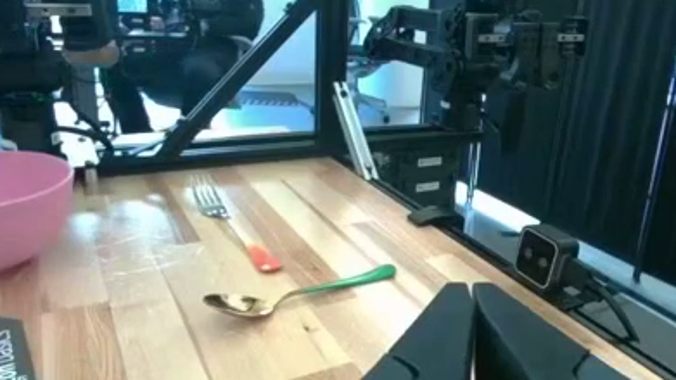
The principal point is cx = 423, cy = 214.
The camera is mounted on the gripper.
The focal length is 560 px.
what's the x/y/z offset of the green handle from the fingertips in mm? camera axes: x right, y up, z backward -43, -34, -401
